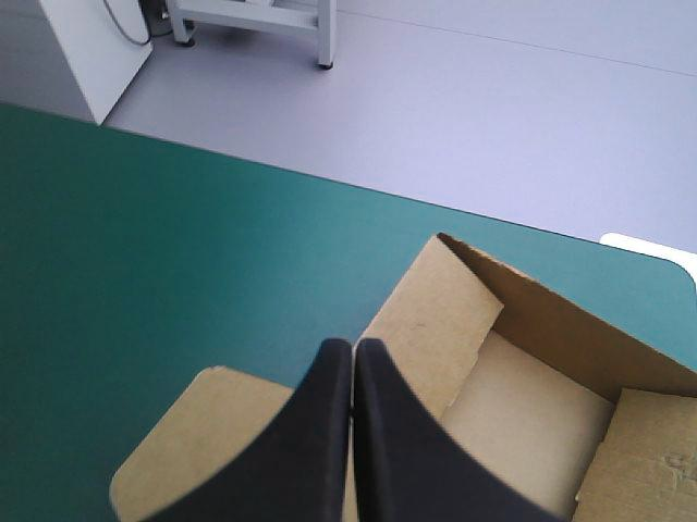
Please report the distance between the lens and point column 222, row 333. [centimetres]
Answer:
About 55.6 cm.
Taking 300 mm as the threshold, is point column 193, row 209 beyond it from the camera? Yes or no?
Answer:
Yes.
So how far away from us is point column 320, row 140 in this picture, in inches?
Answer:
About 63.4 in.
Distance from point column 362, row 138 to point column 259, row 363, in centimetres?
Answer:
About 116.8 cm.
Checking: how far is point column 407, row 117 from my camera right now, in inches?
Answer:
About 66.2 in.
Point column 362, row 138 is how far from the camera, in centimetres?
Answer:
About 162.0 cm.
